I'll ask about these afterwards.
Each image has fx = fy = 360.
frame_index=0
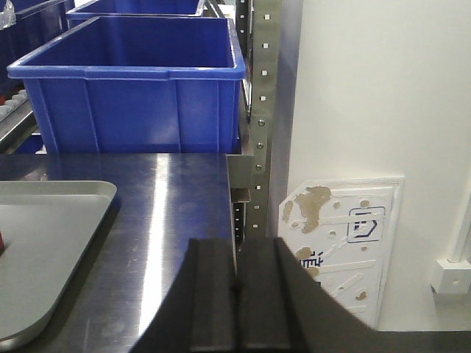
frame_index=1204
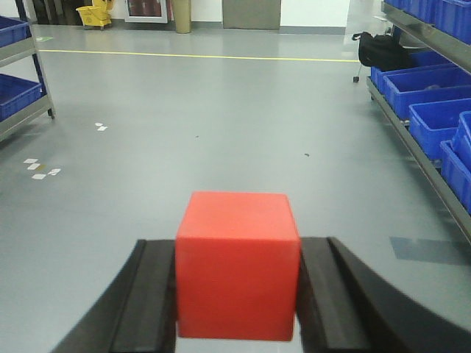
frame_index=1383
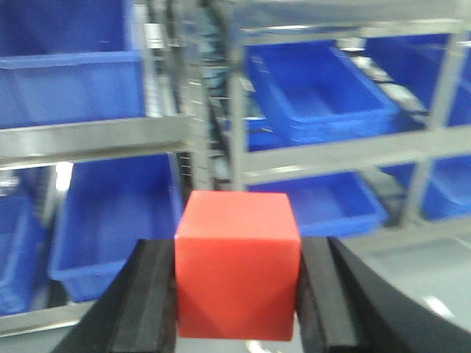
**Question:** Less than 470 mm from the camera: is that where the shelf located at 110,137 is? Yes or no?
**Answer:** No.

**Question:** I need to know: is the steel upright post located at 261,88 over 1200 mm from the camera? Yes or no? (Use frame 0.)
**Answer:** No.

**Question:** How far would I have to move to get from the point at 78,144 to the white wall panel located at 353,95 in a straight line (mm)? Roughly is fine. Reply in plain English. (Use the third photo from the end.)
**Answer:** Roughly 550 mm.

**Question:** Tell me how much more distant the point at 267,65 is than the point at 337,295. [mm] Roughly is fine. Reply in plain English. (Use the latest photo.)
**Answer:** I'd say 1210 mm.

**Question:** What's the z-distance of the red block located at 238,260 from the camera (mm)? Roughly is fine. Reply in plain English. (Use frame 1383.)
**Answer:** Its depth is about 99 mm.

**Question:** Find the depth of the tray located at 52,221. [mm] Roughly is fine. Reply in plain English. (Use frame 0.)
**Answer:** Looks like 399 mm.

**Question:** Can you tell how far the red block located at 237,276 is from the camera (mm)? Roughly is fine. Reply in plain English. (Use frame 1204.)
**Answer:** 105 mm.

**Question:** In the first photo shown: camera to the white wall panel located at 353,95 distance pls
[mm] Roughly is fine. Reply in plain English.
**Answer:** Estimated at 784 mm.

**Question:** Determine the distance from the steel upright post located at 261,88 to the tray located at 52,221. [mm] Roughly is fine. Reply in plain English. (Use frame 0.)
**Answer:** My estimate is 439 mm.

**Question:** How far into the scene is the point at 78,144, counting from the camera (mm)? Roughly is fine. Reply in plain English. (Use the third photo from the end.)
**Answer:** Roughly 597 mm from the viewpoint.

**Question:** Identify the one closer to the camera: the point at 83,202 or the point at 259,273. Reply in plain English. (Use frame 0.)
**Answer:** the point at 259,273

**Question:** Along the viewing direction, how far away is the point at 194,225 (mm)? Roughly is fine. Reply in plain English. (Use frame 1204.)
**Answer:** Roughly 107 mm.

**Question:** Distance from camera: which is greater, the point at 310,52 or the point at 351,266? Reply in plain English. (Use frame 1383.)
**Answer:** The point at 310,52 is the farther one.

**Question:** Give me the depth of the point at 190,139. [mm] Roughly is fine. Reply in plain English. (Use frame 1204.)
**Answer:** The point at 190,139 sits about 2293 mm away.

